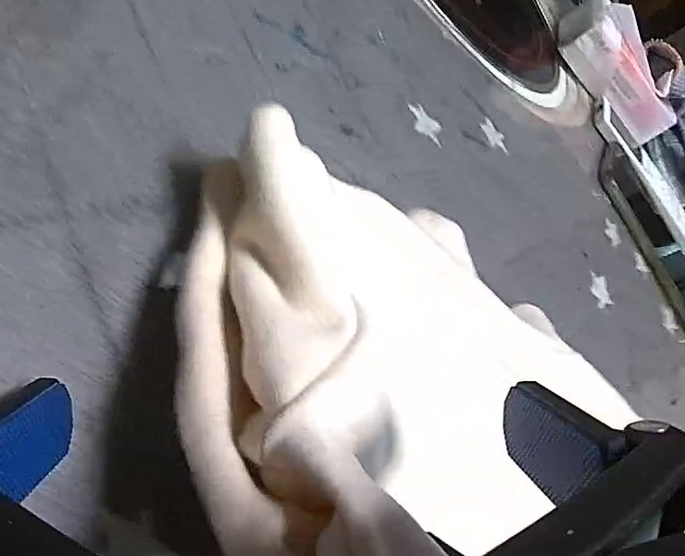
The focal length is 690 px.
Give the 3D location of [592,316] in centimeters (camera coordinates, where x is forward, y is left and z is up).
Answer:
(38.7, -14.7, -2.5)

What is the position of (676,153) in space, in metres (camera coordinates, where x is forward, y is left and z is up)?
(0.610, -0.328, 0.115)

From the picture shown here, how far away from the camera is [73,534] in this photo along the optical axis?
5.77 inches

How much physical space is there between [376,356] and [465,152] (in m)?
0.20

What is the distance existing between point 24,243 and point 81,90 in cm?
5.8

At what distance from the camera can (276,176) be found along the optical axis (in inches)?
6.97

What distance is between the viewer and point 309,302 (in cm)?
17.1

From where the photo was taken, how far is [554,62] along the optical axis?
1.801 ft

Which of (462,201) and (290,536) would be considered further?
(462,201)

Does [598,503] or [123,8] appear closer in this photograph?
[598,503]

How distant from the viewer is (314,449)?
14.7cm

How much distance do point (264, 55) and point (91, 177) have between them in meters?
0.11

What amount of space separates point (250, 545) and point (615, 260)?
37.7 centimetres

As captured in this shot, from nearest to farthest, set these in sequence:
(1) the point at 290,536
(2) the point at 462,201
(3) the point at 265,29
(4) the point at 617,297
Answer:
(1) the point at 290,536 → (3) the point at 265,29 → (2) the point at 462,201 → (4) the point at 617,297

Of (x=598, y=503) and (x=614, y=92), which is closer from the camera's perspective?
(x=598, y=503)

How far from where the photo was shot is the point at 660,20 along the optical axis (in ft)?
9.66

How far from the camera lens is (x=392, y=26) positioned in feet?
1.15

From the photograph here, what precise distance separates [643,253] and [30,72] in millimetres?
452

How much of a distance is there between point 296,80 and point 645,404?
29.4 cm

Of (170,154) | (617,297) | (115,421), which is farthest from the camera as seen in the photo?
(617,297)

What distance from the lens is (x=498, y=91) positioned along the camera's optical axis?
16.52 inches

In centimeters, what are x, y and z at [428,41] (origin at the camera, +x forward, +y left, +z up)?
(37.3, -5.0, 13.3)

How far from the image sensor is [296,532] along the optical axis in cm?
14.4
